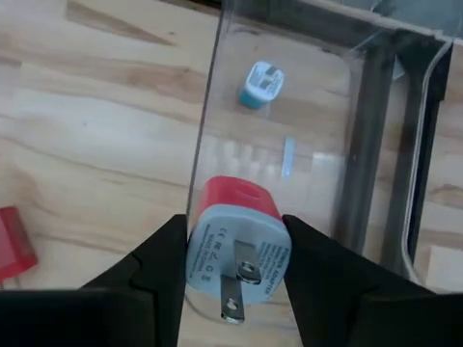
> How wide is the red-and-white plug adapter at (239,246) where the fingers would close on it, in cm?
about 2.9 centimetres
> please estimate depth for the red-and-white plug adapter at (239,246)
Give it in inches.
about 3.4 inches
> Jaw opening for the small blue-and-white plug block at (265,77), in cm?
about 3.0 centimetres
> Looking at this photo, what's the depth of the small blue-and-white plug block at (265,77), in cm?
about 26.4 centimetres
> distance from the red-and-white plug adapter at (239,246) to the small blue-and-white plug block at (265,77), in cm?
about 20.9 centimetres
